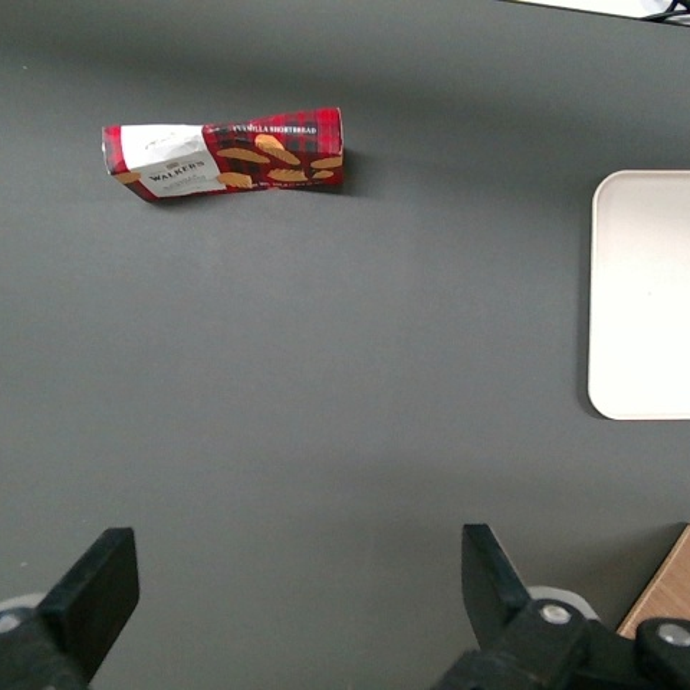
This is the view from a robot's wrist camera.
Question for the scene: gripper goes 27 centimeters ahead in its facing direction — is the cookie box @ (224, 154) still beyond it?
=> Yes
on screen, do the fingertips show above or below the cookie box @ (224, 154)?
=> Below
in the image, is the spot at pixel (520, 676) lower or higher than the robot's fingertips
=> Lower
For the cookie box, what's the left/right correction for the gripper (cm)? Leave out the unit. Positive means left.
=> +8.9
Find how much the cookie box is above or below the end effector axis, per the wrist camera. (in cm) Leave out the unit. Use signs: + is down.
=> -17.4
